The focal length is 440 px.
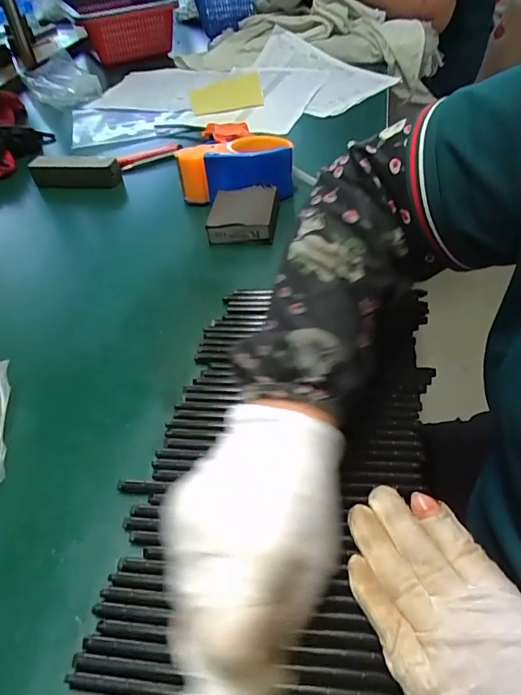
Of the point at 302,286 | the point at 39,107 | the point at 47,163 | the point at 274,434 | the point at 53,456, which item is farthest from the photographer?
the point at 39,107

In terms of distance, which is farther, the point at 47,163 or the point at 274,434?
the point at 47,163

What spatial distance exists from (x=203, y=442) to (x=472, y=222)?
0.213m

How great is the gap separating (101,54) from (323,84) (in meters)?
0.561

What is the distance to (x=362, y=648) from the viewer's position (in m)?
0.220

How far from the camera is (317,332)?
0.800ft

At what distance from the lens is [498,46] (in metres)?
1.898

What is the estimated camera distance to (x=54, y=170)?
1.998 ft

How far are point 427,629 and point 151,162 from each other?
2.126ft

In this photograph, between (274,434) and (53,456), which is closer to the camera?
(274,434)

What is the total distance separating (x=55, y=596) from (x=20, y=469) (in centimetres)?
9.3

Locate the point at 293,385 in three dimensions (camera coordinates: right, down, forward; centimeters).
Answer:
(1.8, 2.1, 24.0)

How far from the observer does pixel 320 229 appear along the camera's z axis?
0.269m

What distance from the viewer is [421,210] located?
0.254m

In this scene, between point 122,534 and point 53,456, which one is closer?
point 122,534

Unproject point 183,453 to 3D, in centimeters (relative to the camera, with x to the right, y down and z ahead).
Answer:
(-5.3, 7.2, 30.3)

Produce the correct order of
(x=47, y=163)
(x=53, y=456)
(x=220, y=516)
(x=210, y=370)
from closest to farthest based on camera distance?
(x=220, y=516) < (x=53, y=456) < (x=210, y=370) < (x=47, y=163)

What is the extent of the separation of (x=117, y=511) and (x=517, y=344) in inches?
10.08

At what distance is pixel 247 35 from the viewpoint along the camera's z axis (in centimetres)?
96.8

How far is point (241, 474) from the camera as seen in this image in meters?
0.224

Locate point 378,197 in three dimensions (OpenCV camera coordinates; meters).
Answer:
(0.070, -0.089, 0.264)

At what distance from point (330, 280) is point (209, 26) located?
4.068ft

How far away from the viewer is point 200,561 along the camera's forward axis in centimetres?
19.5
